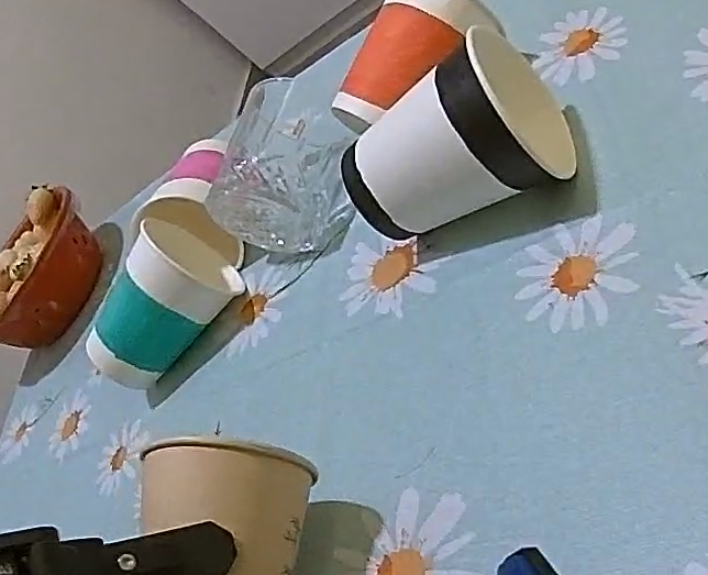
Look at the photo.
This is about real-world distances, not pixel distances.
How far is the spot at pixel [172, 493] from the spot at pixel [515, 449]? Reply in plain English.
Answer:
I get 123 mm.
The spot at pixel [515, 449] vs the spot at pixel [168, 52]: is the first one nearer the camera?
Answer:
Yes.
Estimate depth: the spot at pixel [469, 295]. Reply in plain English.
Answer:
Roughly 292 mm from the viewpoint.
Distance of the spot at pixel [172, 493] from camera < 300 mm?
Answer:
Yes.
What distance is the spot at pixel [242, 139] from the camera at? Reply in plain English.
Answer:
Roughly 379 mm from the viewpoint.
What's the range from the camera to the spot at pixel [307, 374]? Reply in plain English.
Answer:
Close to 334 mm.
How far off is the spot at pixel [324, 330] from whoever took this picture? Reply in plain English.
Answer:
Around 346 mm.
what's the real distance the spot at pixel [307, 374] to the spot at pixel [242, 139]
Reply in plain English.
Answer:
roughly 142 mm
